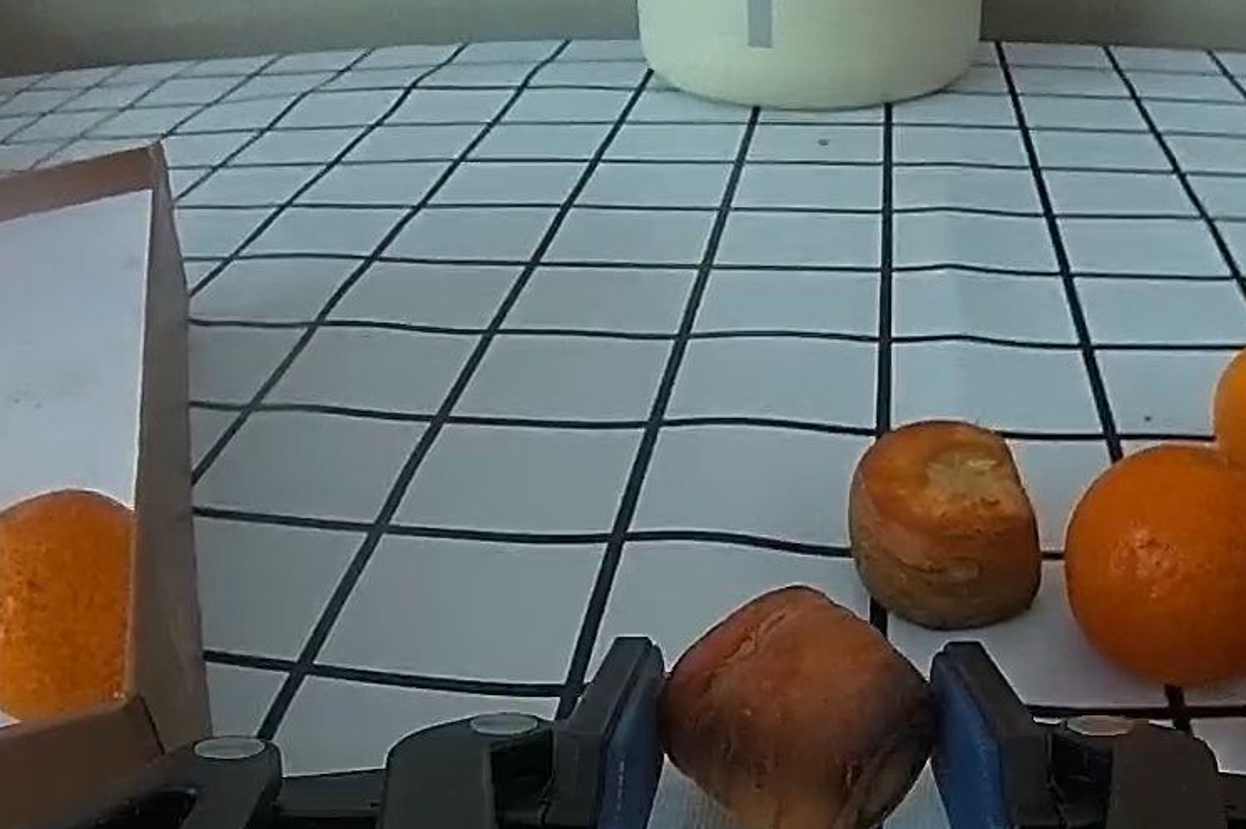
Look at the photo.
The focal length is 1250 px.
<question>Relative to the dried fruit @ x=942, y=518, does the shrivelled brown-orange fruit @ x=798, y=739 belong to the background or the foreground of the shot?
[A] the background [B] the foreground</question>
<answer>[B] the foreground</answer>
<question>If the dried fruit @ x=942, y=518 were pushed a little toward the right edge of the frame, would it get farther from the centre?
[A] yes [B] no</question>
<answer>[A] yes</answer>
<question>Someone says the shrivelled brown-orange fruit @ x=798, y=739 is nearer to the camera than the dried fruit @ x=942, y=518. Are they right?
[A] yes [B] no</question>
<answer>[A] yes</answer>
